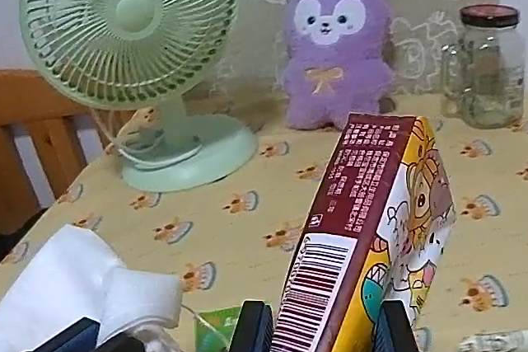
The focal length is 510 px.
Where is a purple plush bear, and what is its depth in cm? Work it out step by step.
Position in the image: (335, 17)
Edge pixels: (287, 42), (383, 42)
Apparent size = 383 − 287 = 96 px
Physical size ≈ 11.8 cm
Distance = focal length × physical size / apparent size = 510 × 11.8 / 96 = 62.7 cm
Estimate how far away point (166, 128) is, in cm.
58.5
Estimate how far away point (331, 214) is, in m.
0.116
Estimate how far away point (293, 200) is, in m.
0.504
